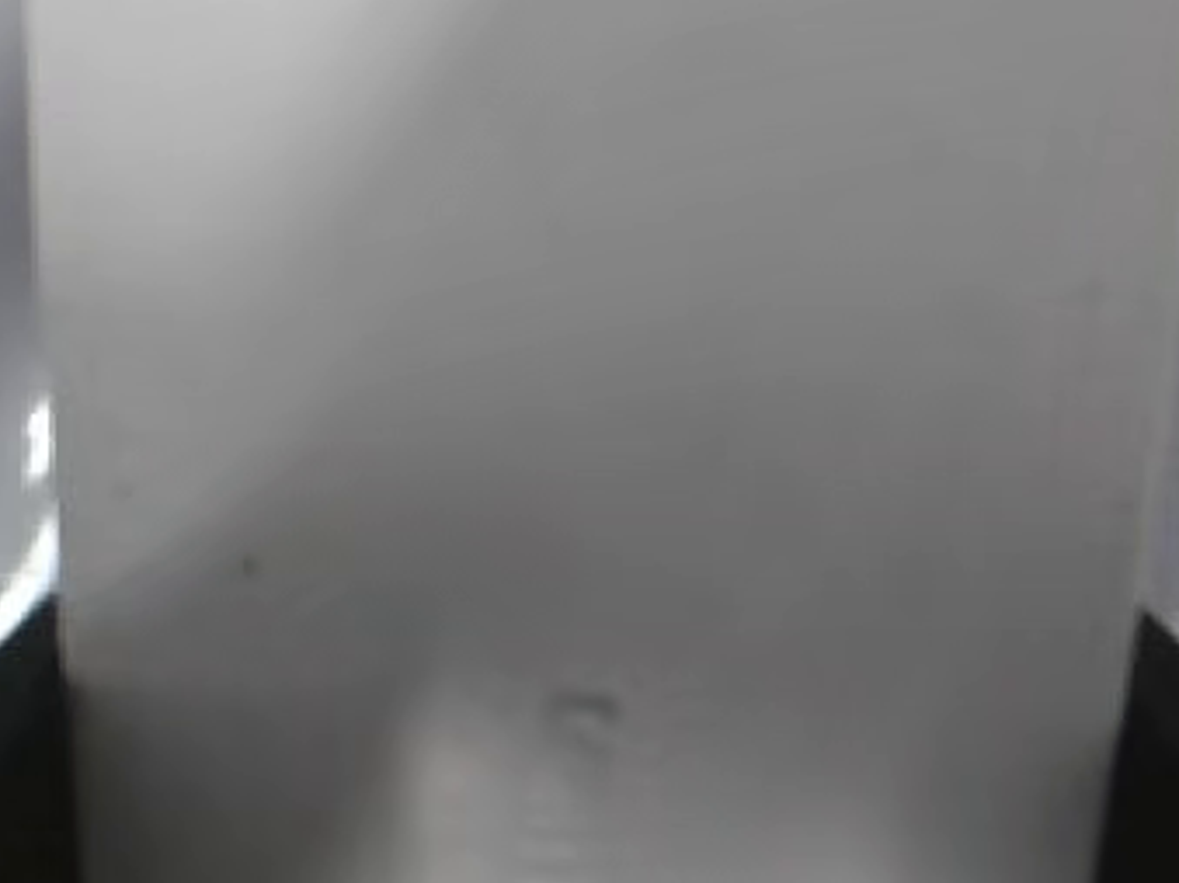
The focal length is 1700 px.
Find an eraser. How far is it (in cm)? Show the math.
Location: (631, 321)
Edges: (53, 422), (1166, 422)
Apparent size = 1166 - 53 = 1113 px
Real size ≈ 6.0 cm
Distance from the camera = focal length · real size / apparent size = 1700 · 6.0 / 1113 = 9.2 cm
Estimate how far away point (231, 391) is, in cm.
9.2
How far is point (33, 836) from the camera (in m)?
0.093
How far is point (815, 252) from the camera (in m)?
0.089
